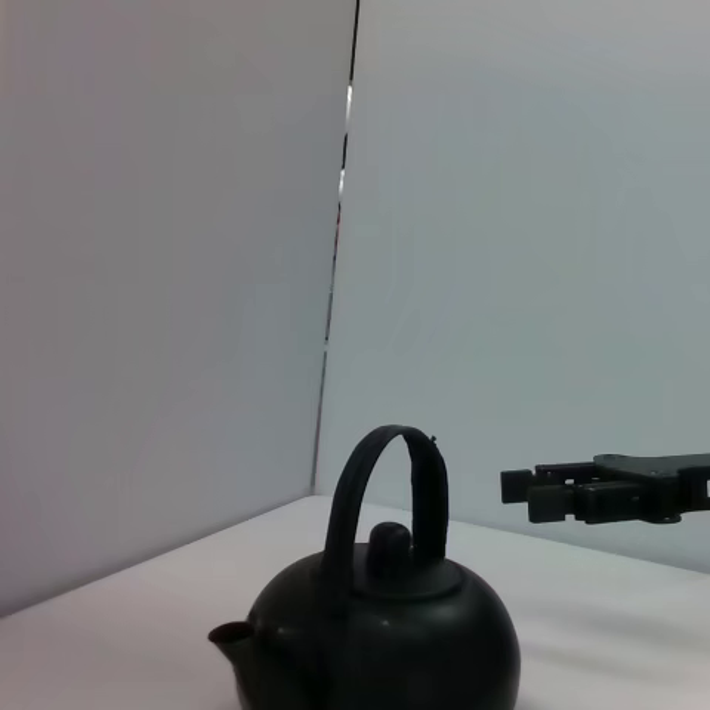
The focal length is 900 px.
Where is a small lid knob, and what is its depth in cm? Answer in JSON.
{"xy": [389, 543], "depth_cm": 41.6}
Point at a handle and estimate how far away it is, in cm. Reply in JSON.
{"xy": [429, 469], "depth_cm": 45.2}
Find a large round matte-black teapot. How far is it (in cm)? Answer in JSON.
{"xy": [379, 624], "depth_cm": 38.3}
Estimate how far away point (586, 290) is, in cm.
79.5
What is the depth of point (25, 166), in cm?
50.5
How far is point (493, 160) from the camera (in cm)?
81.2
